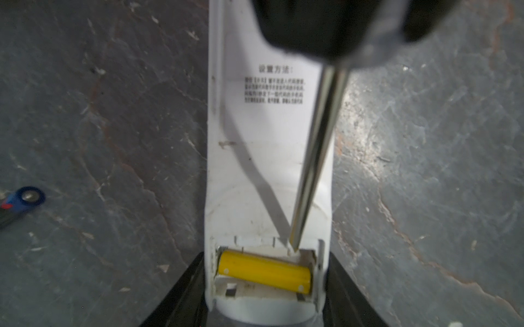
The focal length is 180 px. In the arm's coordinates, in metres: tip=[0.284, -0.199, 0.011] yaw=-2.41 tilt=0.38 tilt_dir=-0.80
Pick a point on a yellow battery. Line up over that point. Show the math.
Yellow battery: at (273, 273)
Going straight down, the gripper lands at: (263, 264)
Gap right in the image ≈ 0.004 m
Gap up in the image ≈ 0.004 m
Image right, in the arm's axes = (cos(yaw), sin(yaw)) = (cos(-2.41), sin(-2.41)) = (-0.744, -0.668)
Image up, in the arm's axes = (-sin(yaw), cos(yaw)) = (0.668, -0.744)
Move = gap right × image right + gap up × image up = 0.004 × (-0.744, -0.668) + 0.004 × (0.668, -0.744) = (0.000, -0.006) m
Goal = tip + move = (0.284, -0.199) + (0.000, -0.006) = (0.284, -0.205) m
Length of the move = √(0.000² + (-0.006)²) = 0.006 m
Lined up already (within 0.02 m)? 0.006 < 0.02, so yes
